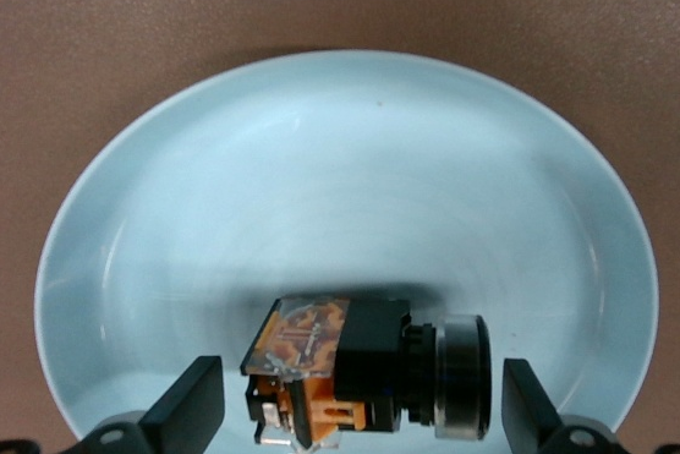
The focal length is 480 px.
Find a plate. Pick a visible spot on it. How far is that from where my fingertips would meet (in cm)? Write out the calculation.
Where the fingertips would meet: at (363, 384), depth ≈ 16.4 cm
Plate: at (330, 169), depth ≈ 13.7 cm
Ahead = object depth − fingertip depth = 13.7 − 16.4 = -2.7 cm
Right of the fingertips ≈ -0.8 cm
Down from the fingertips ≈ -7.2 cm
Distance = √(ahead² + right² + down²) = √((-2.7)² + (-0.8)² + (-7.2)²) = 7.7 cm
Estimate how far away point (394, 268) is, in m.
0.15
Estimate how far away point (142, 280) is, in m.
0.14
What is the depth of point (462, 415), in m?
0.13
